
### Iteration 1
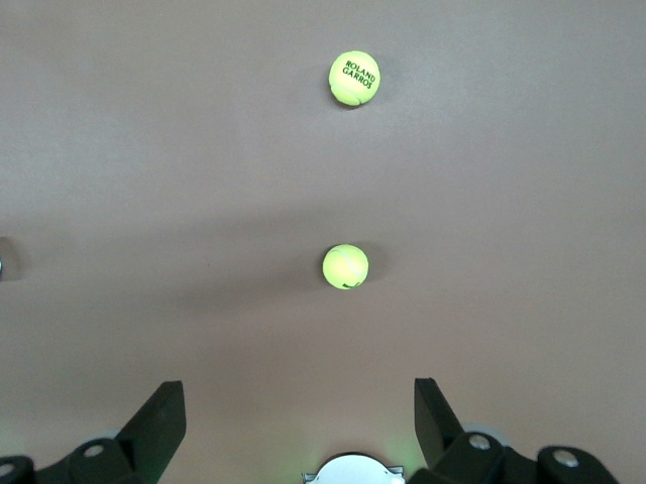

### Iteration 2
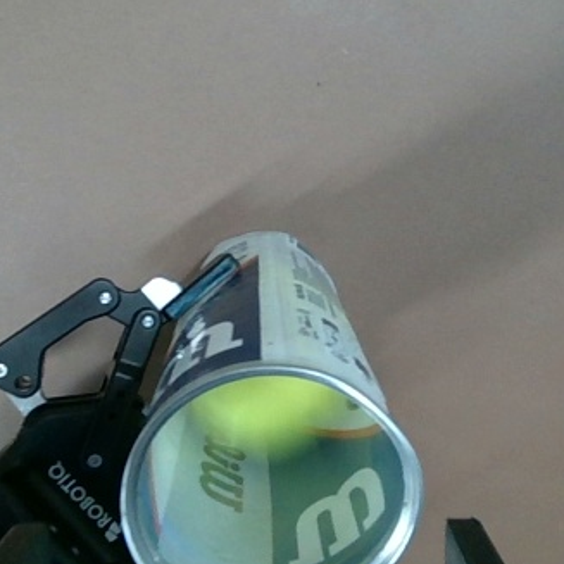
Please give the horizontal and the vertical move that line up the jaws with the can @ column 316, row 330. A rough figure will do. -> 2 cm right, then 4 cm up.
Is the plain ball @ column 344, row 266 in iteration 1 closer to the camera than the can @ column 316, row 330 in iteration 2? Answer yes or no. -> No.
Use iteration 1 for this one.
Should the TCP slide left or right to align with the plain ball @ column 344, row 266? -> Right.
